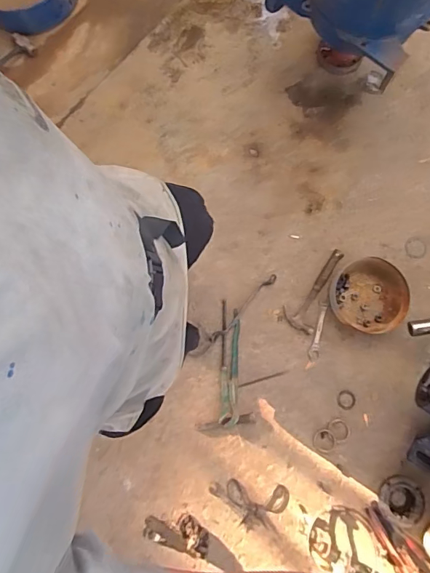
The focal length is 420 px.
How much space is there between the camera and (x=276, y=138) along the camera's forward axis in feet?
5.090

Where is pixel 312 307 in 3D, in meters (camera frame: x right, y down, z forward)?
(0.348, 0.067, 1.503)

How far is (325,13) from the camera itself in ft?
3.857

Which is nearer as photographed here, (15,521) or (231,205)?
(15,521)

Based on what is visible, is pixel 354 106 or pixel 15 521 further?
pixel 354 106

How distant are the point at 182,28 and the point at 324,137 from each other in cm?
72.7

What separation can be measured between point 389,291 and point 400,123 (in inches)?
25.87

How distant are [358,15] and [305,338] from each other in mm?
1051

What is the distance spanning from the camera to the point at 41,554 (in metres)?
0.266

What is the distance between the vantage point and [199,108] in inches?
62.52

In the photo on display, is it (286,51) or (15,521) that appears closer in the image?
(15,521)

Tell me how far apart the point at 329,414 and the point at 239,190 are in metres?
0.842

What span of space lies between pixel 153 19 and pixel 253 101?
565 millimetres

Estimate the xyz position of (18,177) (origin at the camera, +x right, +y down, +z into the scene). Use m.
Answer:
(-0.134, -0.076, 0.289)

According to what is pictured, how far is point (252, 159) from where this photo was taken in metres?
1.560

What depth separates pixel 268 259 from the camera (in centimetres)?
152.6

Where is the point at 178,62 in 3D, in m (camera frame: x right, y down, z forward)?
(-0.146, -0.905, 1.587)

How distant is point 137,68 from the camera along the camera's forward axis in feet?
5.218

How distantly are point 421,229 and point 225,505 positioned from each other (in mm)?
1151

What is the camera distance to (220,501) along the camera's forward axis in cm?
150.1

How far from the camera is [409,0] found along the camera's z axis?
101.0 cm
